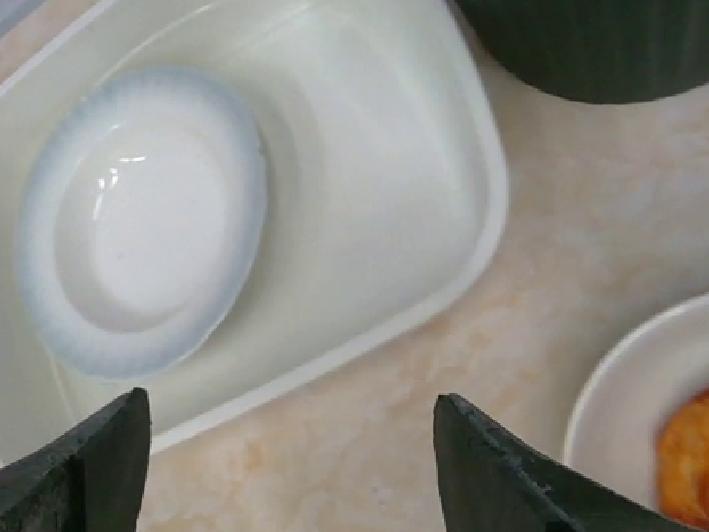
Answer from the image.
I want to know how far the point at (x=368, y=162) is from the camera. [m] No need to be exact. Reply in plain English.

In camera coordinates, the point at (x=368, y=162) has a depth of 0.43 m.

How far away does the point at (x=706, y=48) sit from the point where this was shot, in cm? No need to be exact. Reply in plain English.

Looking through the camera, the point at (x=706, y=48) is about 32 cm away.

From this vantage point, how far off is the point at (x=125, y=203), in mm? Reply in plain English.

The camera is separated from the point at (x=125, y=203) by 495 mm.

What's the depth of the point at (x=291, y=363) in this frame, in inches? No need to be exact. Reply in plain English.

Seen from the camera, the point at (x=291, y=363) lies at a depth of 17 in.

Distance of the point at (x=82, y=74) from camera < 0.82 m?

Yes.

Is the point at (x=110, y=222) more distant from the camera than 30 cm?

Yes.

